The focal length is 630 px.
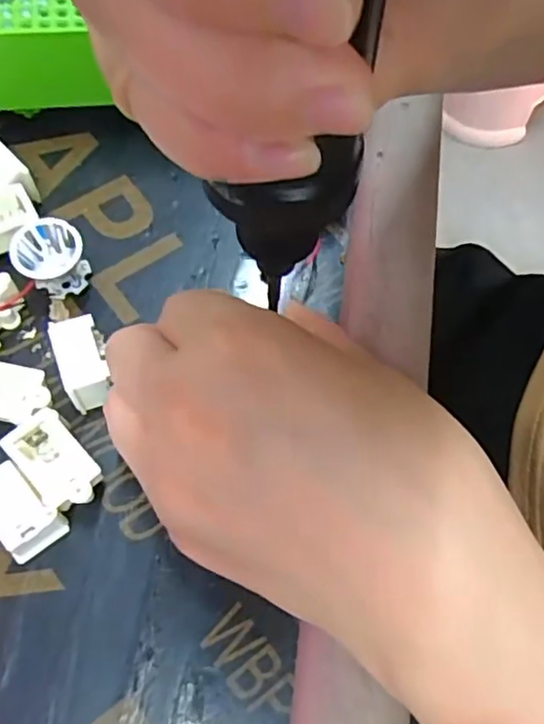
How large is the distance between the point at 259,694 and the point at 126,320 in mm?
131

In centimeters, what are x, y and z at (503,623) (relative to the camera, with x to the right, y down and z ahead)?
(5.4, 6.1, 13.6)

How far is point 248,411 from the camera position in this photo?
5.48 inches

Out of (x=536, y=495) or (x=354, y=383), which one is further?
(x=536, y=495)

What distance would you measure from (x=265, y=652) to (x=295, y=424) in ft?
0.267

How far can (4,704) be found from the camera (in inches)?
6.65

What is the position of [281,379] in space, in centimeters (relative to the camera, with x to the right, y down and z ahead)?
(0.2, 0.5, 14.0)

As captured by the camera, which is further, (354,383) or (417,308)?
(417,308)

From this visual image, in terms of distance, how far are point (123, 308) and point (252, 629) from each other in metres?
0.119

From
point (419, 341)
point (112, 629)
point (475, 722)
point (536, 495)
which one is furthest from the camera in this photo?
point (536, 495)

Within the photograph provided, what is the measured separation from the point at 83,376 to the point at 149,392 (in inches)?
2.18

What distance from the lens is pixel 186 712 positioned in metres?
0.168

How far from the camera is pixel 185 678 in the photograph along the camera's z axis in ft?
0.564

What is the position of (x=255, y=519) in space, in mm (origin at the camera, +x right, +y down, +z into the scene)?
(-4, 38, 145)

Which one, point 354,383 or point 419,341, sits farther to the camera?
point 419,341

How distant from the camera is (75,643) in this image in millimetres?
177

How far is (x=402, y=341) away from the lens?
8.42 inches

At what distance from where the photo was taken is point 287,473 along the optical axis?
14.0 centimetres

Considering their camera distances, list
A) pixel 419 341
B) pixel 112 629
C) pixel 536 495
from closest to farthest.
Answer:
pixel 112 629 → pixel 419 341 → pixel 536 495

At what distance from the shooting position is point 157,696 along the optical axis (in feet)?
0.558

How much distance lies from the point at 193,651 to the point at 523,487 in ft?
0.539

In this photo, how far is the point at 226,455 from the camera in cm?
14.2

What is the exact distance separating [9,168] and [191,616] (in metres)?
0.164
